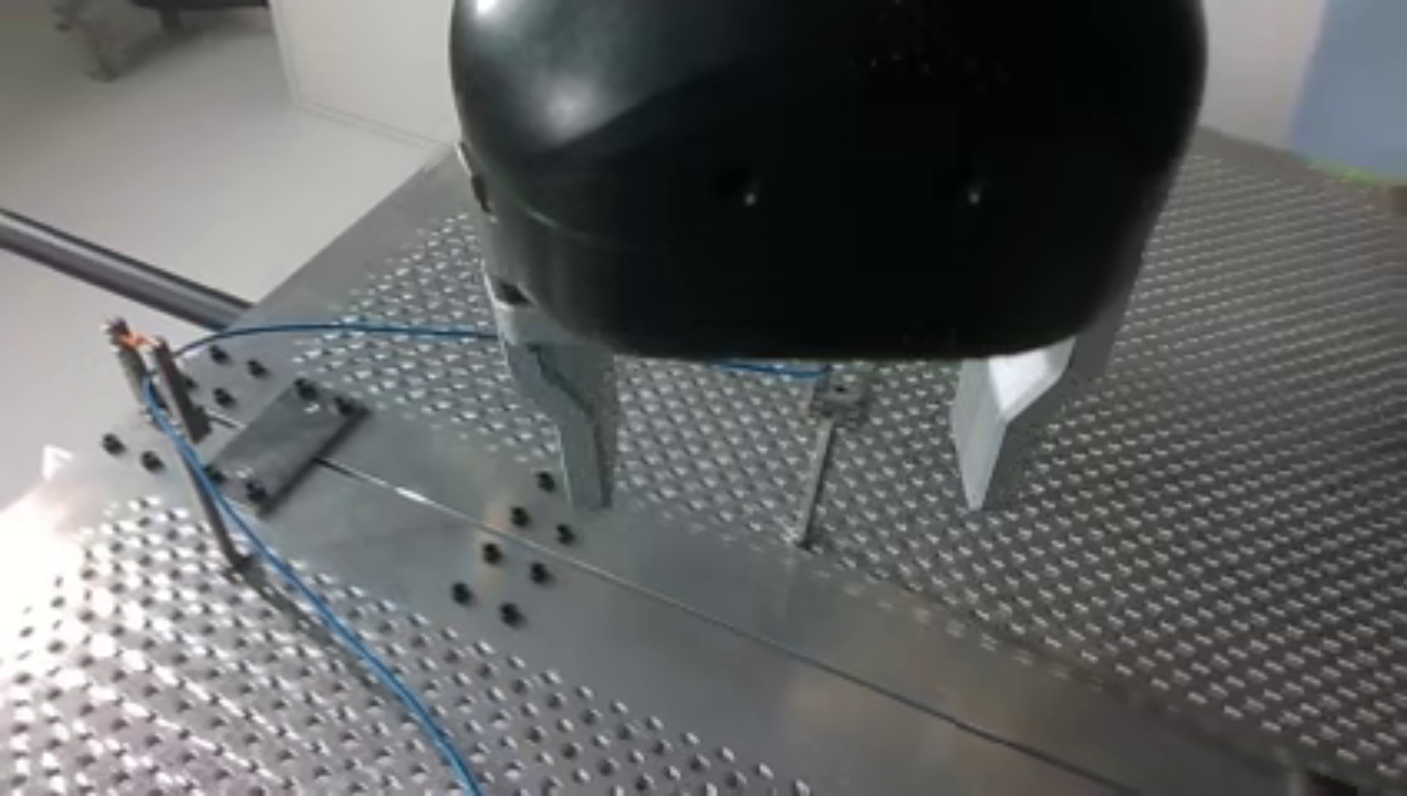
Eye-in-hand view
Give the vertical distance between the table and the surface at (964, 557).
It's 0 mm up.
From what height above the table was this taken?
It's 482 mm up.
